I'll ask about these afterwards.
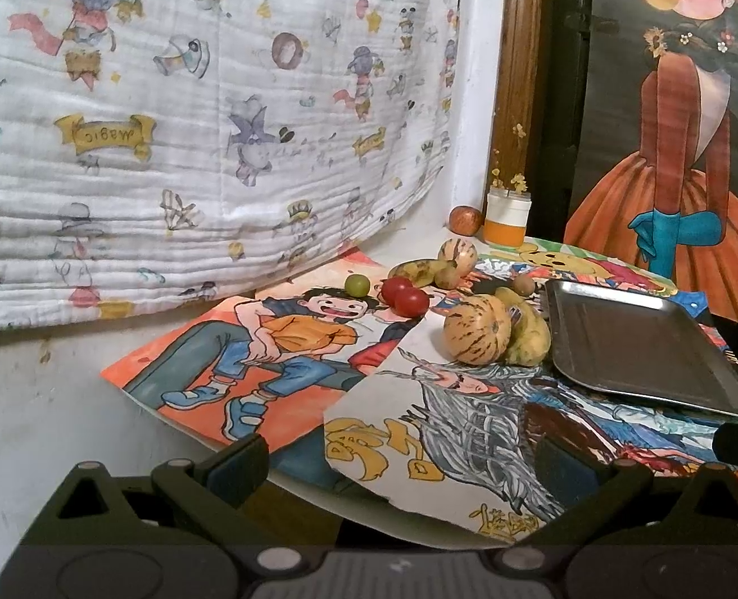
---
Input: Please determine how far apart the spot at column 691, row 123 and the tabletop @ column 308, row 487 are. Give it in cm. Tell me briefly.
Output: Estimated: 109.5 centimeters.
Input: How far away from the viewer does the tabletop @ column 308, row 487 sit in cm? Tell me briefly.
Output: I'd say 18.2 centimeters.
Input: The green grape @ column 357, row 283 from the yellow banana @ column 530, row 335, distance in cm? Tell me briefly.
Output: It's about 18.7 centimeters.
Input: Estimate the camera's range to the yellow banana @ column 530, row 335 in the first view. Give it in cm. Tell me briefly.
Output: It's 31.2 centimeters away.
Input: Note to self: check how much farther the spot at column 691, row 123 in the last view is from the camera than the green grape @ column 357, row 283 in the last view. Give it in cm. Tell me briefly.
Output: Depth difference is 28.5 centimeters.
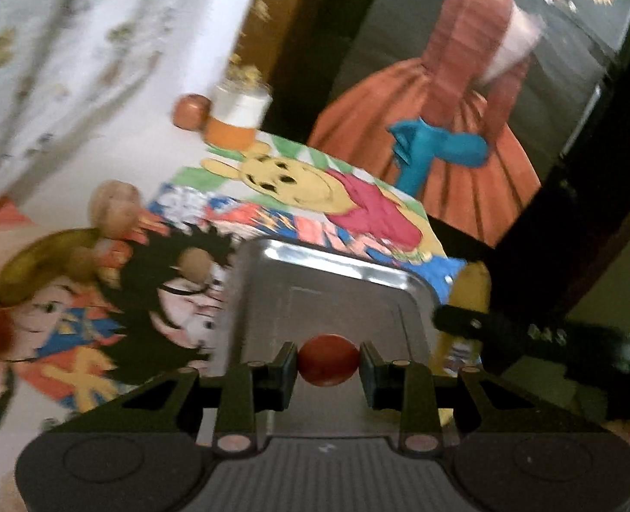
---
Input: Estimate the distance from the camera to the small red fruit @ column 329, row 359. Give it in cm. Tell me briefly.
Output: Maybe 14.2 centimeters.
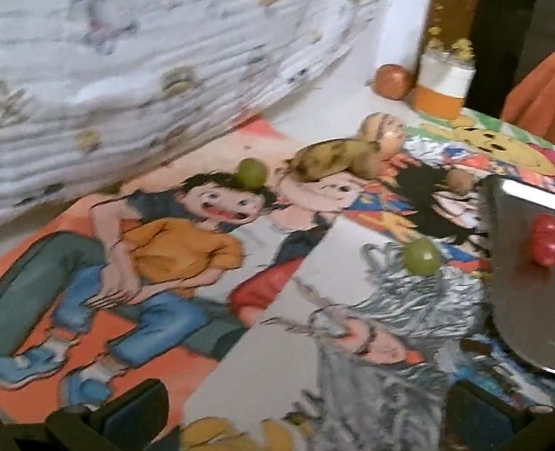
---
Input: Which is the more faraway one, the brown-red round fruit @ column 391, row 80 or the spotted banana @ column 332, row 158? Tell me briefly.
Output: The brown-red round fruit is further.
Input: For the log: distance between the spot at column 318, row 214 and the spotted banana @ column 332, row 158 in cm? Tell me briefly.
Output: About 7.5 centimeters.
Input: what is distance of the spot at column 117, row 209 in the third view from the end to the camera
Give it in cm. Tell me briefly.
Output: Approximately 23.5 centimeters.
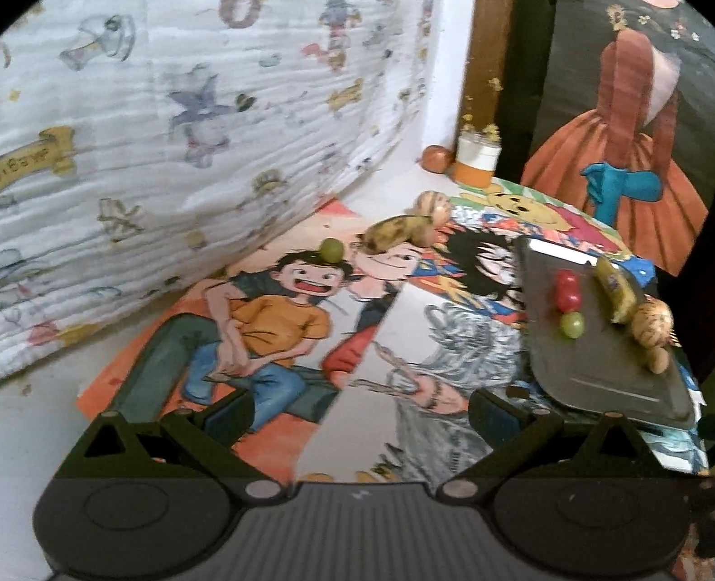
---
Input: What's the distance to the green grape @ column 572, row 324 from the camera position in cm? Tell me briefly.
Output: It's 27.6 centimeters away.
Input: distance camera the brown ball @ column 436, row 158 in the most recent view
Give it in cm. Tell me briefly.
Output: Around 64.3 centimeters.
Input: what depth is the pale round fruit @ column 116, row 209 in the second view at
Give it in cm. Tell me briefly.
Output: It's 22.3 centimeters away.
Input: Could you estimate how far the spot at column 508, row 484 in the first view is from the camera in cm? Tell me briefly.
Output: Approximately 17.3 centimeters.
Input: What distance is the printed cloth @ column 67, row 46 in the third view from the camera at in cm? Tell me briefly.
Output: Its depth is about 21.0 centimeters.
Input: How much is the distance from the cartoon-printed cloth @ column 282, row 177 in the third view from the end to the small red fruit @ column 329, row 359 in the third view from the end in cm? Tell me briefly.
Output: I get 35.4 centimeters.
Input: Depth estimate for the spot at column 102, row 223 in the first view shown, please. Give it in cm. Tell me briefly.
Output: 22.8 centimeters, roughly.
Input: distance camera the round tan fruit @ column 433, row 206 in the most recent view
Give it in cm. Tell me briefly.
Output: It's roughly 40.6 centimeters from the lens.
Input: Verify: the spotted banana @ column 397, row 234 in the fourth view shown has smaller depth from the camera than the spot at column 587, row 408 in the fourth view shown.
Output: No
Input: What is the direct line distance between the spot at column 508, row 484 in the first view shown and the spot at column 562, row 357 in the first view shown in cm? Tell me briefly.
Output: My estimate is 17.0 centimeters.
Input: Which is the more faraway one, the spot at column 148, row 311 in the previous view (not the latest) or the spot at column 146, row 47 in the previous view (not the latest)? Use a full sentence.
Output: That would be the spot at column 146, row 47 in the previous view (not the latest).
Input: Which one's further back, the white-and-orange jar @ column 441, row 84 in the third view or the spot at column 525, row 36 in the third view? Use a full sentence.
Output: I think the spot at column 525, row 36 in the third view.
